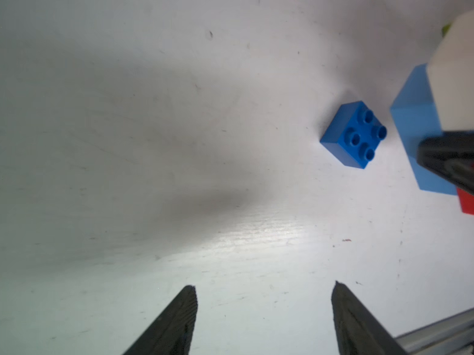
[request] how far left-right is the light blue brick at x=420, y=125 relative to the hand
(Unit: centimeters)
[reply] 7.7cm to the right.
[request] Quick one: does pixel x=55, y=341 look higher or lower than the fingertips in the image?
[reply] Lower.
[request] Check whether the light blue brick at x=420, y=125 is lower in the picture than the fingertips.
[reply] No.
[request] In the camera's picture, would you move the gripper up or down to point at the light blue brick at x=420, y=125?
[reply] Up.
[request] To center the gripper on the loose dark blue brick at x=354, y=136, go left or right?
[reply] Right.
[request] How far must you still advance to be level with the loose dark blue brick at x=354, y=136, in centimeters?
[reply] About 6.8cm.
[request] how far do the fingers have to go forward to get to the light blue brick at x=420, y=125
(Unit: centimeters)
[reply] About 4.0cm.
